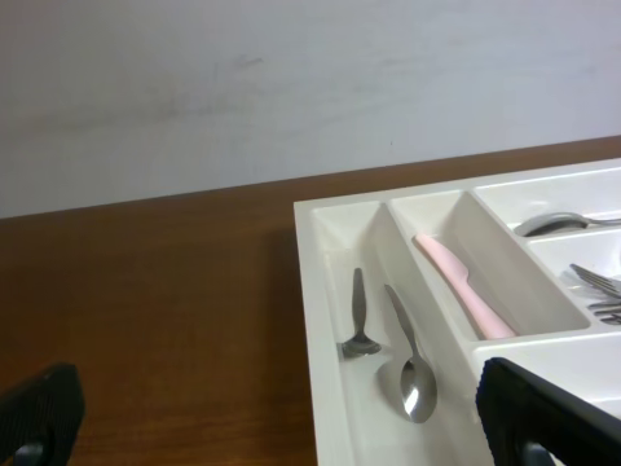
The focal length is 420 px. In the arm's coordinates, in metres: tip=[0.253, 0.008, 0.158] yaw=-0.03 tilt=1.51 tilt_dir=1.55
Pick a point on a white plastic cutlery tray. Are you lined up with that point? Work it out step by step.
White plastic cutlery tray: at (620, 364)
Where the gripper would land if lowered vertically: below the image
Error right in the image ≈ 0.185 m
Error up in the image ≈ 0.111 m
Image right, in the arm's axes = (cos(yaw), sin(yaw)) = (cos(-0.03), sin(-0.03)) = (1.000, -0.030)
Image up, in the arm's axes = (-sin(yaw), cos(yaw)) = (0.030, 1.000)
Move = error right × image right + error up × image up = 0.185 × (1.000, -0.030) + 0.111 × (0.030, 1.000) = (0.188, 0.105) m
Target = tip + move = (0.253, 0.008) + (0.188, 0.105) = (0.441, 0.113) m
Distance to move = √(0.188² + 0.105²) = 0.215 m
Lined up (within 0.02 m)? 0.215 ≥ 0.02, so no
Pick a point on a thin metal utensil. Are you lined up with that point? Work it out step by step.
Thin metal utensil: at (361, 347)
Where the gripper would land if lowered vertically: below the image
Error right in the image ≈ 0.038 m
Error up in the image ≈ 0.163 m
Image right, in the arm's axes = (cos(yaw), sin(yaw)) = (cos(-0.03), sin(-0.03)) = (1.000, -0.030)
Image up, in the arm's axes = (-sin(yaw), cos(yaw)) = (0.030, 1.000)
Move = error right × image right + error up × image up = 0.038 × (1.000, -0.030) + 0.163 × (0.030, 1.000) = (0.043, 0.162) m
Target = tip + move = (0.253, 0.008) + (0.043, 0.162) = (0.296, 0.170) m
Distance to move = √(0.043² + 0.162²) = 0.168 m
Lined up (within 0.02 m)? 0.168 ≥ 0.02, so no
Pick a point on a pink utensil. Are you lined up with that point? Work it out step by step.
Pink utensil: at (493, 328)
Where the gripper would land if lowered vertically: below the image
Error right in the image ≈ 0.135 m
Error up in the image ≈ 0.165 m
Image right, in the arm's axes = (cos(yaw), sin(yaw)) = (cos(-0.03), sin(-0.03)) = (1.000, -0.030)
Image up, in the arm's axes = (-sin(yaw), cos(yaw)) = (0.030, 1.000)
Move = error right × image right + error up × image up = 0.135 × (1.000, -0.030) + 0.165 × (0.030, 1.000) = (0.140, 0.161) m
Target = tip + move = (0.253, 0.008) + (0.140, 0.161) = (0.393, 0.169) m
Distance to move = √(0.140² + 0.161²) = 0.213 m
Lined up (within 0.02 m)? 0.213 ≥ 0.02, so no
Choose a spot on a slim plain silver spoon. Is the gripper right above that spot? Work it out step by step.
Slim plain silver spoon: at (418, 382)
Where the gripper would land if lowered vertically: below the image
Error right in the image ≈ 0.068 m
Error up in the image ≈ 0.120 m
Image right, in the arm's axes = (cos(yaw), sin(yaw)) = (cos(-0.03), sin(-0.03)) = (1.000, -0.030)
Image up, in the arm's axes = (-sin(yaw), cos(yaw)) = (0.030, 1.000)
Move = error right × image right + error up × image up = 0.068 × (1.000, -0.030) + 0.120 × (0.030, 1.000) = (0.072, 0.118) m
Target = tip + move = (0.253, 0.008) + (0.072, 0.118) = (0.325, 0.126) m
Distance to move = √(0.072² + 0.118²) = 0.138 m
Lined up (within 0.02 m)? 0.138 ≥ 0.02, so no
